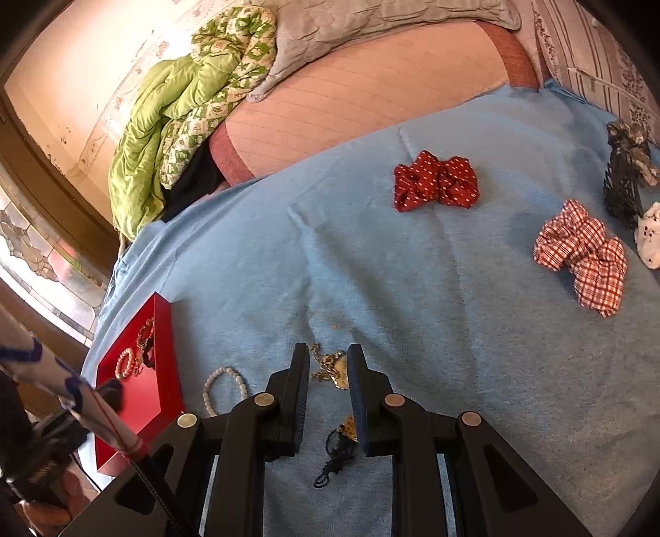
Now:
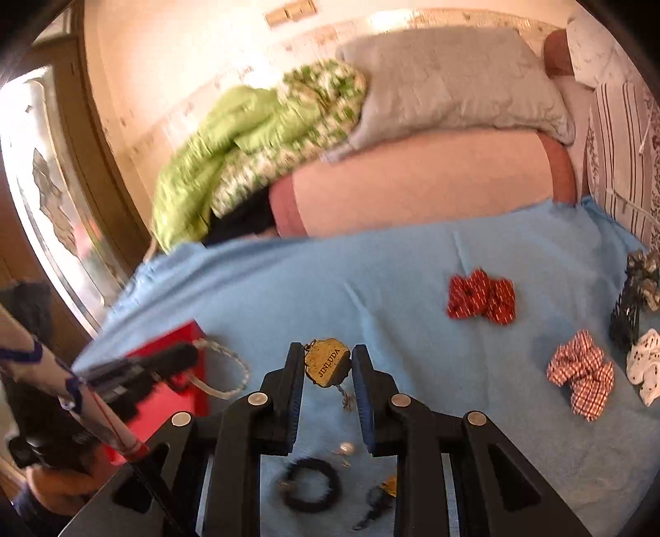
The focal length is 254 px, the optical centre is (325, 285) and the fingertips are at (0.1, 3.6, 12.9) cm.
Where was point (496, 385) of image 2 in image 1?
[470, 280]
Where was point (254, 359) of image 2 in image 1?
[212, 312]
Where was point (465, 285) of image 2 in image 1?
[409, 171]
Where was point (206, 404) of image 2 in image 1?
[175, 371]
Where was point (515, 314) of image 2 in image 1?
[478, 193]
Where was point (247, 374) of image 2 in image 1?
[208, 331]
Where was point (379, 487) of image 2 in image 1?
[337, 430]
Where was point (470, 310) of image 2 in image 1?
[419, 197]
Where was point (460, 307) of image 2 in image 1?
[406, 195]
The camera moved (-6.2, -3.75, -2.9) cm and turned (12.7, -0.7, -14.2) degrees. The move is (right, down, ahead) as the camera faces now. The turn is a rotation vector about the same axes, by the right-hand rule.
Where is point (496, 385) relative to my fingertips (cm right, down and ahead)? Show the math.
Same point in image 1: (470, 280)
Lens distortion: too large to triangulate
Estimated depth: about 19.5 cm
Right of the camera: about 17.0 cm
Down from the camera: about 9.9 cm
From the fingertips = (right, down, depth) - fingertips = (17.0, 9.9, 19.5) - (0.1, 3.6, 12.9) = (16.9, 6.3, 6.6) cm
If I closed now, would that point be between the fingertips? no
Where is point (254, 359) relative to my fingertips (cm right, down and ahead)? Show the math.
Same point in image 1: (212, 312)
Lens distortion: too large to triangulate
Estimated depth: about 32.9 cm
Right of the camera: about -9.8 cm
Down from the camera: about 10.2 cm
From the fingertips = (right, down, depth) - fingertips = (-9.8, 10.2, 32.9) - (0.1, 3.6, 12.9) = (-9.9, 6.6, 20.0) cm
If I closed now, would that point be between the fingertips? no
